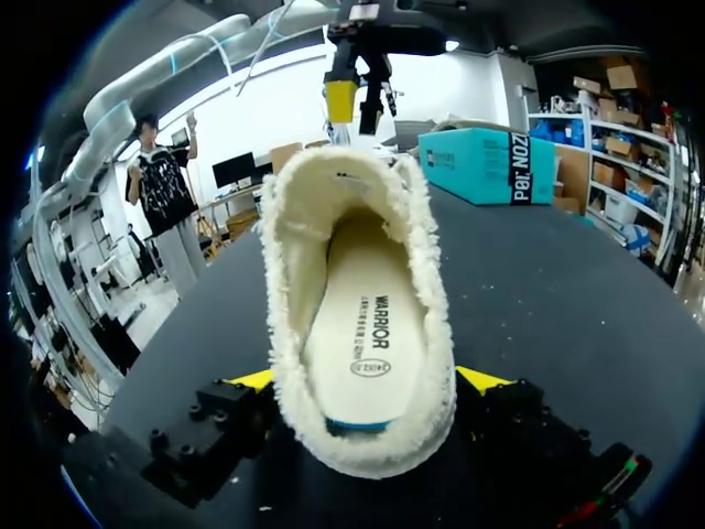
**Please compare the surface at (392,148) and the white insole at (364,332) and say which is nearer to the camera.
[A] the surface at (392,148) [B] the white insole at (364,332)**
B

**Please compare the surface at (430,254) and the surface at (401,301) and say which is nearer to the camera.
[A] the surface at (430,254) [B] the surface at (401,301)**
A

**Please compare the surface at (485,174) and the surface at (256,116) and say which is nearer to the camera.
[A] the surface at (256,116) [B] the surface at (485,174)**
B

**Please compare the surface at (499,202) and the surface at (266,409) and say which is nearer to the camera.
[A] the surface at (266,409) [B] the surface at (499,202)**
A

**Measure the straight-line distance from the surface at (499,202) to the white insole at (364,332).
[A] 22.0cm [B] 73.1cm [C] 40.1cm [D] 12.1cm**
C

